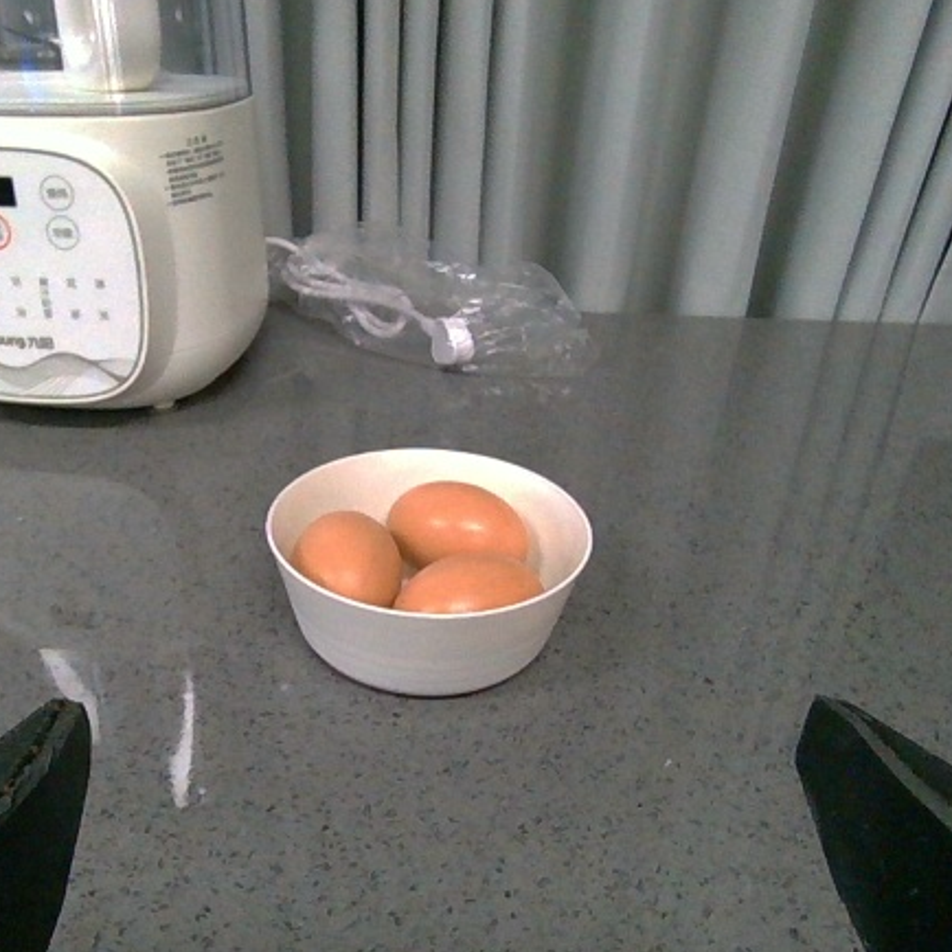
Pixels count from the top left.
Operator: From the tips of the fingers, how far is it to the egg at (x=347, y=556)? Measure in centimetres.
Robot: About 21.4 cm.
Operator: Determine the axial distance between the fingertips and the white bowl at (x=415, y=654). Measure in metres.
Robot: About 0.153 m.
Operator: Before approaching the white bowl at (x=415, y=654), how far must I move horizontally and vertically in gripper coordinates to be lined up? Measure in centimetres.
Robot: 1.1 cm right; 11.1 cm down.
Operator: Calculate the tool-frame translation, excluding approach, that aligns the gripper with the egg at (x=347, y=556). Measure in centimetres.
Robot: 1.2 cm left; 9.6 cm down.
